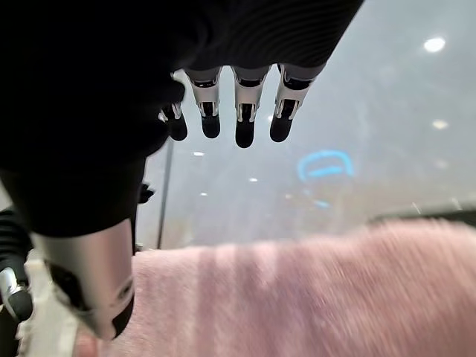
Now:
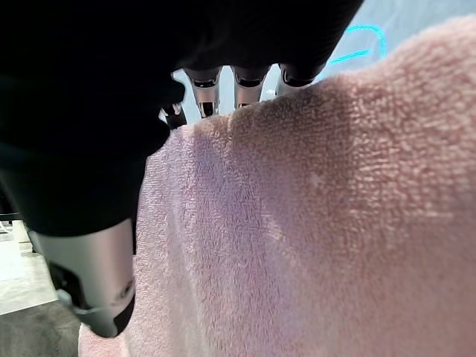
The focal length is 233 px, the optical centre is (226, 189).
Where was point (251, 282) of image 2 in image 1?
out of view
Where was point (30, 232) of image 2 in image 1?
moved
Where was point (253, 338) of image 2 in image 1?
out of view
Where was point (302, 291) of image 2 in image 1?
out of view
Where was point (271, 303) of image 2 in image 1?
out of view
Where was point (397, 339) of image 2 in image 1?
out of view
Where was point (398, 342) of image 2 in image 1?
out of view
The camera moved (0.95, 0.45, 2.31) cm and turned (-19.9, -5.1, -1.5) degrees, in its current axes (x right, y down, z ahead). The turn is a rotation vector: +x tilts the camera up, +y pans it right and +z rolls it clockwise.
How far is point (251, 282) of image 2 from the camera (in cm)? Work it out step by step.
Match in image 1: out of view, so can't triangulate
Estimated depth: about 14.5 cm
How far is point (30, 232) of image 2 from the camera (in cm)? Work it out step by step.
Match in image 1: it moved, so can't triangulate
Estimated depth: about 6.9 cm
